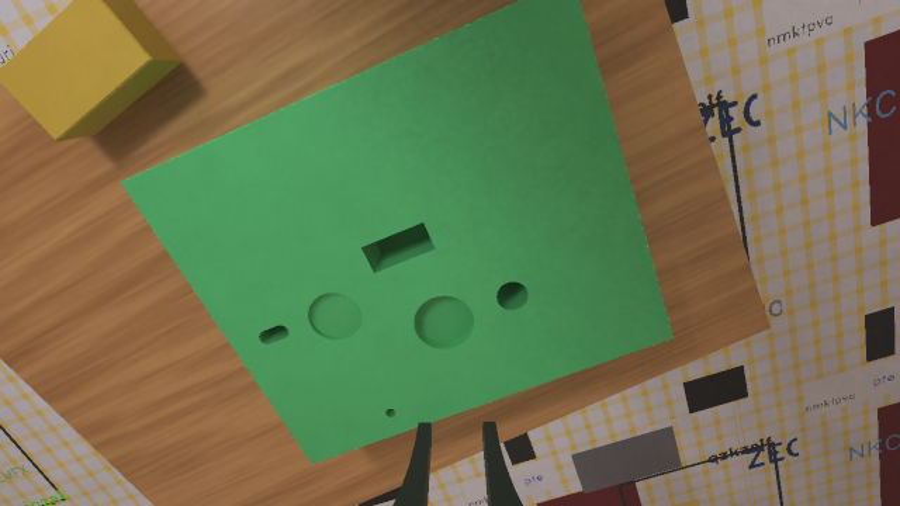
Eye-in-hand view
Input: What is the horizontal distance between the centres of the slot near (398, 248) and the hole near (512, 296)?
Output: 60 millimetres
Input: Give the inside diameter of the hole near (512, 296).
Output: 15 millimetres
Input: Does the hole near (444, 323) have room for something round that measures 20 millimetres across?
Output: Yes
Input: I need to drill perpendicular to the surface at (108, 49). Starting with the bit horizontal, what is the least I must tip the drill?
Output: 90 deg
